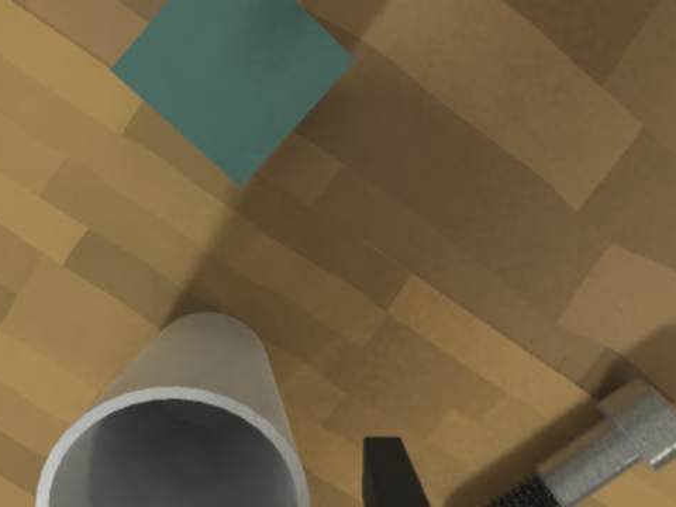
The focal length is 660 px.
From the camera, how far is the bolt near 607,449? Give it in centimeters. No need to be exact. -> About 25 cm.
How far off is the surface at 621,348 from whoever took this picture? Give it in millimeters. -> The surface at 621,348 sits about 270 mm away.
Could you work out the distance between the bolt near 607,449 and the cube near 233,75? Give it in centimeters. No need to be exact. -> Somewhere around 19 cm.
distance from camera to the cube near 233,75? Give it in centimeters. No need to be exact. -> About 19 cm from the camera.
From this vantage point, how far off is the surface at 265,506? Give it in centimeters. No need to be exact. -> 20 cm.
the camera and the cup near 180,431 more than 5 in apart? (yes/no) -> Yes
